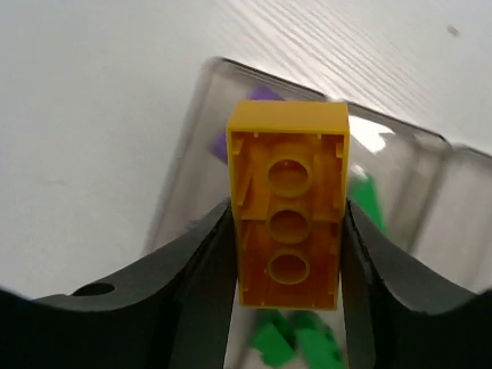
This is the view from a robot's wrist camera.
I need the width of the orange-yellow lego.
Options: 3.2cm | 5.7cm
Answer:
3.2cm
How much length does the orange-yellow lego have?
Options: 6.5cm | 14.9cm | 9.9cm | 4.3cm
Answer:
6.5cm
